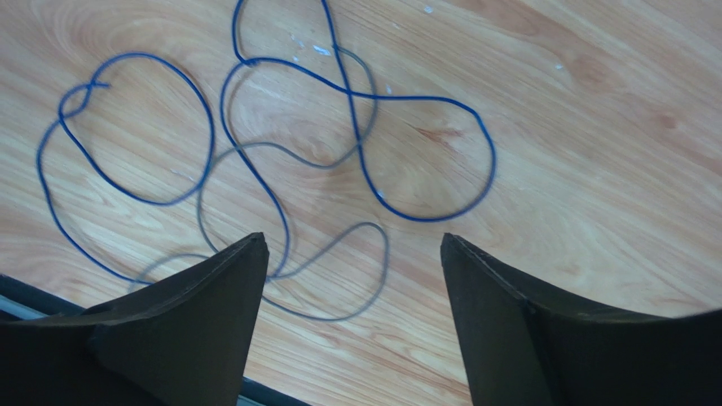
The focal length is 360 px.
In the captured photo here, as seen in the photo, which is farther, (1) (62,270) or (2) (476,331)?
(1) (62,270)

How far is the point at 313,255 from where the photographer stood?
0.703ft

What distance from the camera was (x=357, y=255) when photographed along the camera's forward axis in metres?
0.213

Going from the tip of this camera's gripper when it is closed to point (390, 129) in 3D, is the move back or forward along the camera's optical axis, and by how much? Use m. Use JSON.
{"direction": "forward", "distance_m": 0.039}

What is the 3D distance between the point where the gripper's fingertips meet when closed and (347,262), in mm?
68

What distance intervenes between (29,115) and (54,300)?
0.397ft

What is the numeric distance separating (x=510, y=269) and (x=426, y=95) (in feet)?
0.356

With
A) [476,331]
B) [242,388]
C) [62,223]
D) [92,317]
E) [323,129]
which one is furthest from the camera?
[242,388]

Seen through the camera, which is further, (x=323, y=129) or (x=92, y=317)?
(x=323, y=129)

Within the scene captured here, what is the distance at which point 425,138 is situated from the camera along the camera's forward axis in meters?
0.189

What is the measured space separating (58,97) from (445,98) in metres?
0.204

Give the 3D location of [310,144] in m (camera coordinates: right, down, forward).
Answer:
(-0.024, -0.030, 0.193)

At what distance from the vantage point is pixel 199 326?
8.6cm

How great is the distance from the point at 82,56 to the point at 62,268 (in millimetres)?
132

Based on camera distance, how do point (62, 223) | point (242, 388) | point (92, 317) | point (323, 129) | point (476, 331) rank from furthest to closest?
point (242, 388), point (62, 223), point (323, 129), point (476, 331), point (92, 317)

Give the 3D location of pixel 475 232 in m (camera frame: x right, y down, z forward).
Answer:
(0.067, 0.017, 0.205)

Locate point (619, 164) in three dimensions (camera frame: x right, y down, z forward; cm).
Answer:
(13.7, -2.0, 18.8)

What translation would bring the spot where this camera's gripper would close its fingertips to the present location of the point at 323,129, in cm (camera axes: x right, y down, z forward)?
(-1.7, -5.5, 4.1)

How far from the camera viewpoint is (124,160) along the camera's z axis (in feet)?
0.660

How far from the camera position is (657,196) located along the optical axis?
193mm

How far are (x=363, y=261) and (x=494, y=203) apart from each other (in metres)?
0.081

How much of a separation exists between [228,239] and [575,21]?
0.697 ft

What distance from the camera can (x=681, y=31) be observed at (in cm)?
16.7

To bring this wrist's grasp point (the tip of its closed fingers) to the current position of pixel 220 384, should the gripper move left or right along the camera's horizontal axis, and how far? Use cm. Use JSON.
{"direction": "left", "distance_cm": 3.6}

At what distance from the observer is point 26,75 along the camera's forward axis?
189mm

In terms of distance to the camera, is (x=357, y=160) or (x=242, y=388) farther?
(x=242, y=388)

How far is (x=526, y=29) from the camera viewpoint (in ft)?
0.558
